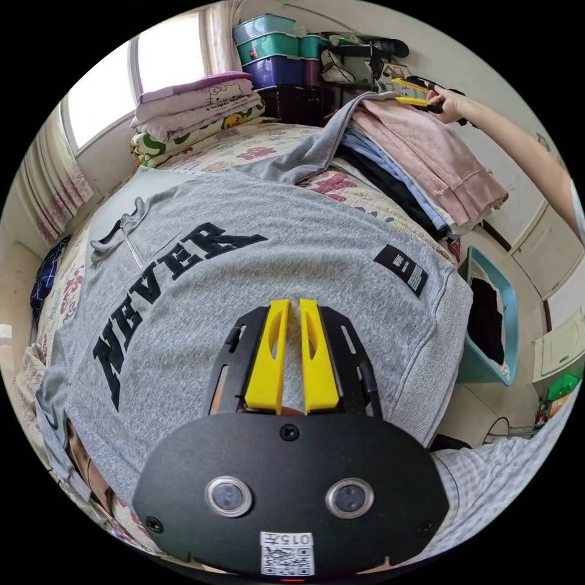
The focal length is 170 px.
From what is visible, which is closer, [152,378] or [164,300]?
[152,378]

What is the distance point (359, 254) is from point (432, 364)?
20.3cm

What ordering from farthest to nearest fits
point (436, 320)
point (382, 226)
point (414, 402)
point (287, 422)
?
point (382, 226), point (436, 320), point (414, 402), point (287, 422)

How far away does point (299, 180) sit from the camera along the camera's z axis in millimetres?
442

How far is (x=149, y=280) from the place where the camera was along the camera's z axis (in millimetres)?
267

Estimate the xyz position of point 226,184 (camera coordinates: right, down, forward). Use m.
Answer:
(-0.190, -0.321, 0.401)

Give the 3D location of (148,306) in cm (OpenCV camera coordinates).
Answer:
(-26.3, 1.7, 24.3)

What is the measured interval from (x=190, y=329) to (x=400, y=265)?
0.354m

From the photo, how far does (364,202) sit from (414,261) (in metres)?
0.235

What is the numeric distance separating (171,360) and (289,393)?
17.7 centimetres

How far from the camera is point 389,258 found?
0.868ft

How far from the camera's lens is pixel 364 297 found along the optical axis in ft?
0.782

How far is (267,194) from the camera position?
353 millimetres

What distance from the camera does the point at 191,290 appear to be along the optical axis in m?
0.253

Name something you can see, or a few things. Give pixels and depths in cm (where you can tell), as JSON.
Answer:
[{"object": "blue basket", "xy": [490, 316]}, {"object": "gray hoodie", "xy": [255, 287], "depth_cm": 25.0}, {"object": "window", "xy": [164, 57]}]

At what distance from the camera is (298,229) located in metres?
0.298

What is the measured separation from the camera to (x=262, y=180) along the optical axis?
41.8cm

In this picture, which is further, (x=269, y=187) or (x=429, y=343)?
(x=269, y=187)
